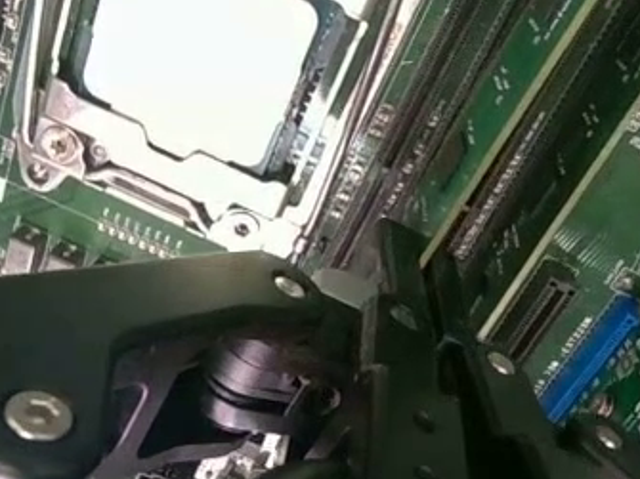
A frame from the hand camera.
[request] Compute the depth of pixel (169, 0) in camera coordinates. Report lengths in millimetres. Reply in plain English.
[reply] The scene depth at pixel (169, 0) is 161 millimetres.
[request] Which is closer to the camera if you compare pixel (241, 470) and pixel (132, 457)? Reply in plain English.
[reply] Of pixel (241, 470) and pixel (132, 457), nearest the camera position is pixel (132, 457).
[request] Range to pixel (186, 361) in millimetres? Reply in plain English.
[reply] The camera sees pixel (186, 361) at a depth of 101 millimetres.
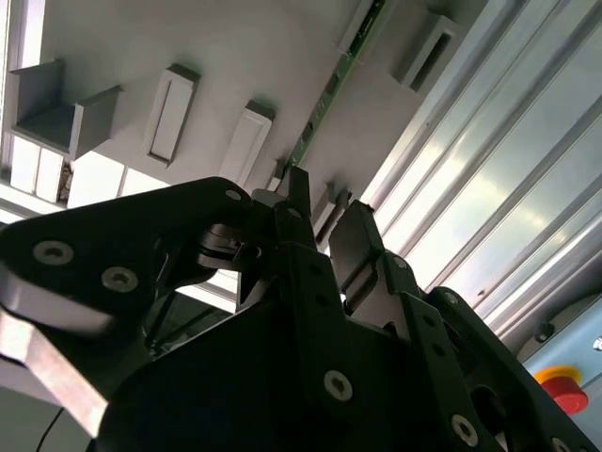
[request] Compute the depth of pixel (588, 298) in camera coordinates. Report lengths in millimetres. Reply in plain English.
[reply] The scene depth at pixel (588, 298) is 274 millimetres.
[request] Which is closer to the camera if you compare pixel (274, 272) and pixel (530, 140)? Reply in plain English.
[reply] Of pixel (274, 272) and pixel (530, 140), nearest the camera position is pixel (274, 272).
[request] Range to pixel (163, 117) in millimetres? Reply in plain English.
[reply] The camera sees pixel (163, 117) at a depth of 215 millimetres.
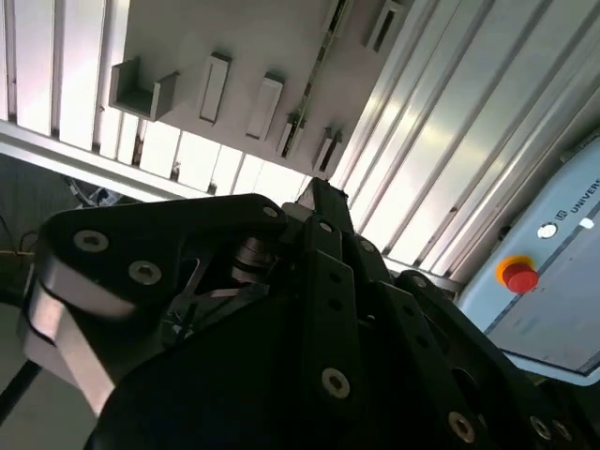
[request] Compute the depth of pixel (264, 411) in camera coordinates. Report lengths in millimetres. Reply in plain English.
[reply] The scene depth at pixel (264, 411) is 61 millimetres.
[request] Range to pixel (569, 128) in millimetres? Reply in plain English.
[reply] The camera sees pixel (569, 128) at a depth of 330 millimetres.
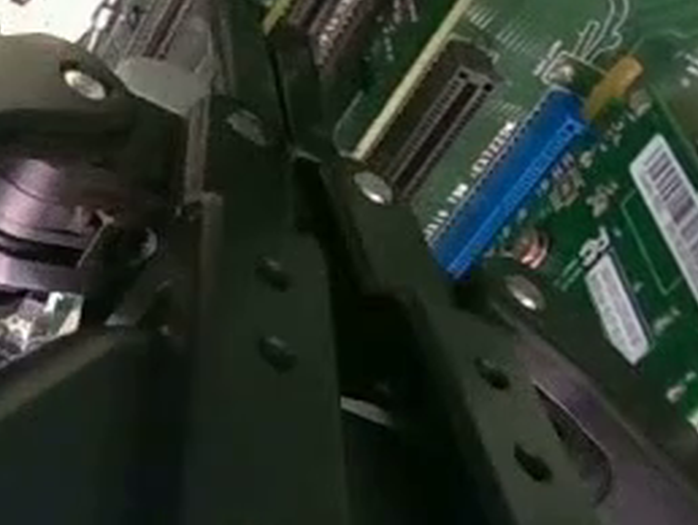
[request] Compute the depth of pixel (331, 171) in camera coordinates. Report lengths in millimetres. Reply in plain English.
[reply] The scene depth at pixel (331, 171) is 132 millimetres.
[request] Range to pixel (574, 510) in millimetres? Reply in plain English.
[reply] The camera sees pixel (574, 510) at a depth of 89 millimetres.
